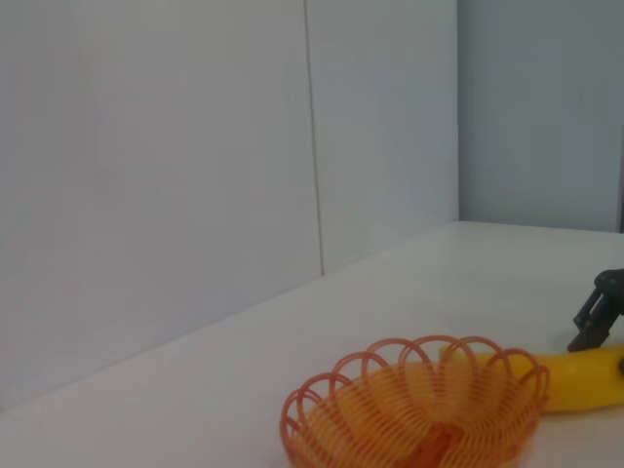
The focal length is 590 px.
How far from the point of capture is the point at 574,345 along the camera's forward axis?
0.484 meters

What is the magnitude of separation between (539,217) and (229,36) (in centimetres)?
59.5

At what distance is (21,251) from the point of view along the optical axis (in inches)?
17.92

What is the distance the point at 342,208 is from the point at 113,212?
12.86 inches

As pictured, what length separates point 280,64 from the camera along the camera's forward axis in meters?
0.641

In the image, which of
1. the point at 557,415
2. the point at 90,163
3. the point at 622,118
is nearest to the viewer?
the point at 557,415

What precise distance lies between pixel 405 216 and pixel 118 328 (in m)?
0.482

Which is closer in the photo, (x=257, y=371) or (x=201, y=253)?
(x=257, y=371)

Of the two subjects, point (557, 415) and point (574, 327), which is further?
point (574, 327)

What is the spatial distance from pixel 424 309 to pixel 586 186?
43.4 cm

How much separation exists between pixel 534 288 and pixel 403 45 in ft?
1.247

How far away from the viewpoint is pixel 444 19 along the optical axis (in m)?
0.899

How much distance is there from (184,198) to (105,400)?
0.196 meters

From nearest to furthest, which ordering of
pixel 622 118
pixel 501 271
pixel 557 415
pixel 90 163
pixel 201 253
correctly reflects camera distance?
1. pixel 557 415
2. pixel 90 163
3. pixel 201 253
4. pixel 501 271
5. pixel 622 118

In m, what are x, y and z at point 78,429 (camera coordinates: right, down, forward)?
(-0.160, 0.136, 0.424)

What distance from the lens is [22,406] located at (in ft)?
1.527

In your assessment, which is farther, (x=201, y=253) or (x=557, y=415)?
(x=201, y=253)

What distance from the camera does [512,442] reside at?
1.072 ft

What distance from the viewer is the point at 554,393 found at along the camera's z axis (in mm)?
397

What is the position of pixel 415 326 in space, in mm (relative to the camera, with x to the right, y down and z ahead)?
(105, 85, 565)

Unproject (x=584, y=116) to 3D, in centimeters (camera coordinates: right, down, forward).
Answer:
(40.5, -17.5, 87.1)

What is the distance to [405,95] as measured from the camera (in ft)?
2.754

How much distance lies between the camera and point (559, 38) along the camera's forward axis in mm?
869
